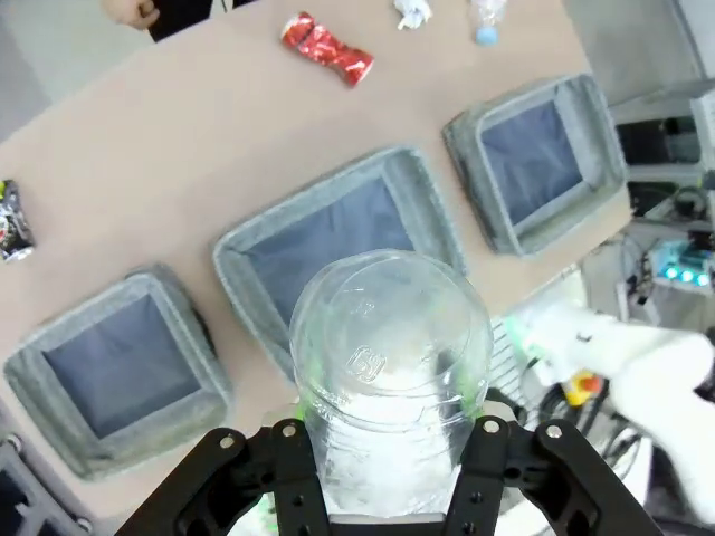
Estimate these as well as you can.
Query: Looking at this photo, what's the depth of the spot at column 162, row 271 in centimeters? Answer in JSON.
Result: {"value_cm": 48.2}
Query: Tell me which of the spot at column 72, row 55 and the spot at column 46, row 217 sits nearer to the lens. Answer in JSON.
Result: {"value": "spot at column 46, row 217"}
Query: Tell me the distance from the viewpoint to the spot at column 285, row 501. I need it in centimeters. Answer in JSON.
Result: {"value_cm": 8.1}
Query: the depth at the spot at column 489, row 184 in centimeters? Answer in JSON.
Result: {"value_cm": 52.2}
